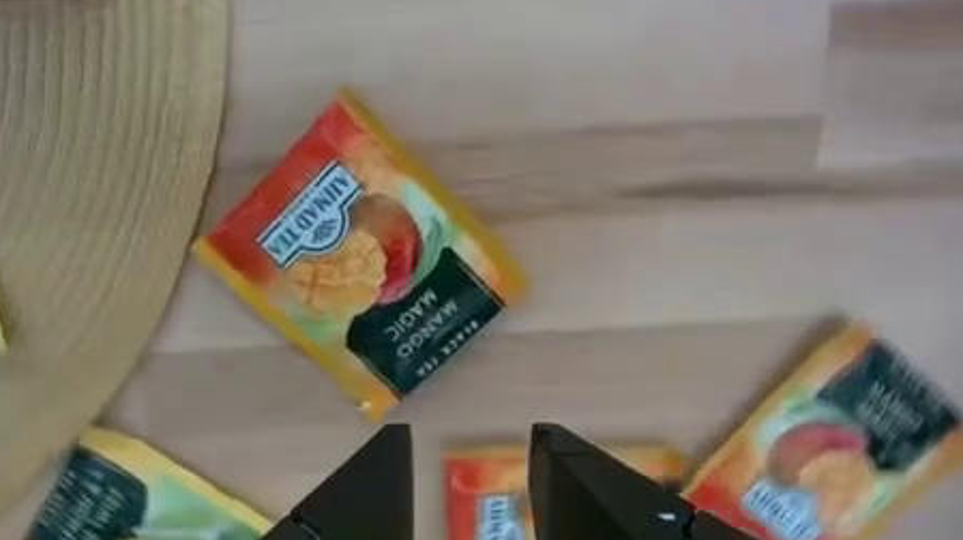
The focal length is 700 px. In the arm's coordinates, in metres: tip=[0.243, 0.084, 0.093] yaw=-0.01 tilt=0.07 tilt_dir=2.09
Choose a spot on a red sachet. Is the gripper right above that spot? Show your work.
Red sachet: pixel (354, 251)
Where the gripper would land: (468, 306)
Offset right in the picture ≈ -0.033 m
Offset up in the picture ≈ 0.016 m
Picture right, in the arm's axes = (cos(yaw), sin(yaw)) = (cos(-0.01), sin(-0.01)) = (1.000, -0.010)
Picture up, in the arm's axes = (-sin(yaw), cos(yaw)) = (0.010, 1.000)
Move = offset right × picture right + offset up × picture up = -0.033 × (1.000, -0.010) + 0.016 × (0.010, 1.000) = (-0.033, 0.016) m
New position = tip + move = (0.243, 0.084) + (-0.033, 0.016) = (0.210, 0.100) m
Length of the move = √((-0.033)² + 0.016²) = 0.037 m
Lined up (within 0.02 m)? 0.037 ≥ 0.02, so no
